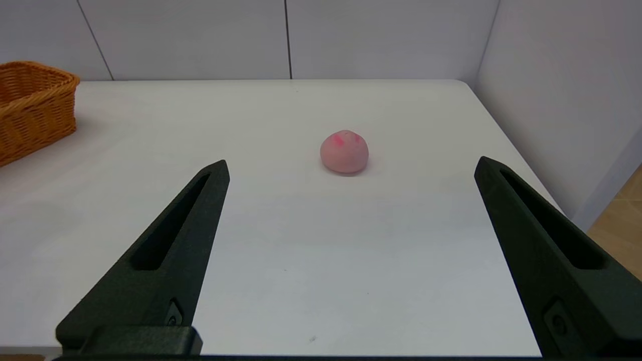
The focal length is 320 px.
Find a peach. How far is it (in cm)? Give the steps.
Location: (344, 151)
Opposite edges: (319, 152), (368, 152)
Span in pixels = 368 - 319 = 49 px
True span: about 6.3 cm
Distance = focal length * true span / span in pixels = 320 * 6.3 / 49 = 41.1 cm
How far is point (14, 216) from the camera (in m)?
0.369
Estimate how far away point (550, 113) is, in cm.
41.8
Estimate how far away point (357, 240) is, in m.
0.336
